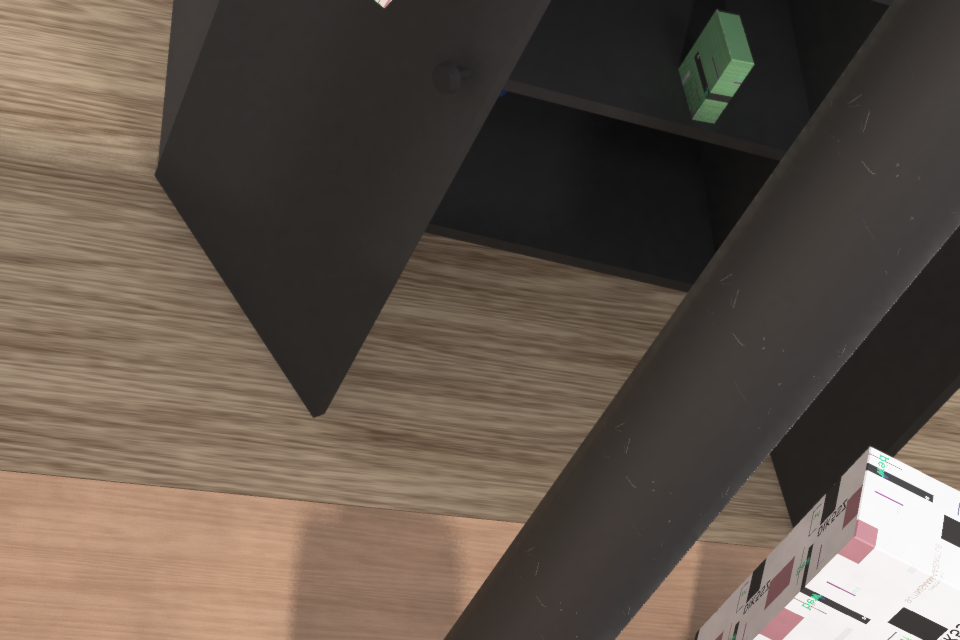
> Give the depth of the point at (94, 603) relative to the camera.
1025 millimeters
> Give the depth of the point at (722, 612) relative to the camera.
1129 millimeters
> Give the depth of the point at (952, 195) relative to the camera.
567 millimeters
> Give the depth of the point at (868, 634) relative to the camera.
1018 millimeters
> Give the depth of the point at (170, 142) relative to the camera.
1993 millimeters
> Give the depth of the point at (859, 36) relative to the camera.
2040 millimeters
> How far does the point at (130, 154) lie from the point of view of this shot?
2047 millimeters
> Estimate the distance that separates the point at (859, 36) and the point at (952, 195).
1519 millimeters
